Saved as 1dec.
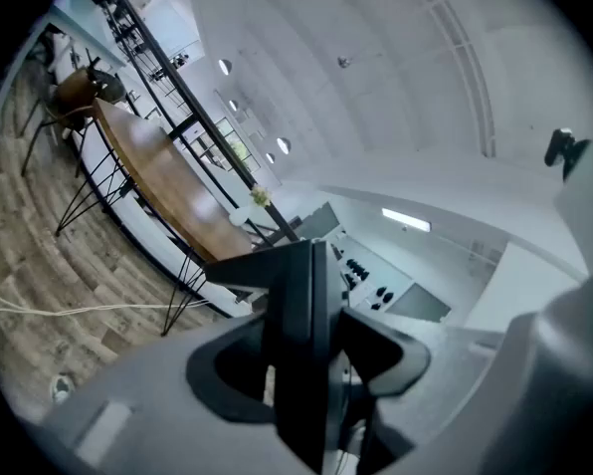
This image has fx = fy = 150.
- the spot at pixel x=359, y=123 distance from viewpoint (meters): 3.5
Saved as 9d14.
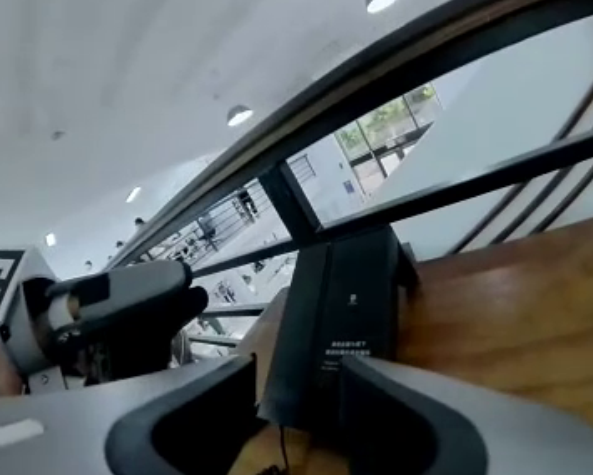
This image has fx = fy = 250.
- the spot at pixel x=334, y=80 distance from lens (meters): 0.4
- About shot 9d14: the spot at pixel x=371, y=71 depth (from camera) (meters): 0.4
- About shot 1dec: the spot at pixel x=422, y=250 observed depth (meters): 3.3
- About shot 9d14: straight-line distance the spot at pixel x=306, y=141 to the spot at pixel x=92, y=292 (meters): 0.5
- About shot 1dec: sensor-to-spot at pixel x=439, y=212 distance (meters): 1.4
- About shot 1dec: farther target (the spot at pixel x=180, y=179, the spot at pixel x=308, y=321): spot at pixel x=180, y=179
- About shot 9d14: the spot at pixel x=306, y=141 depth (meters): 0.5
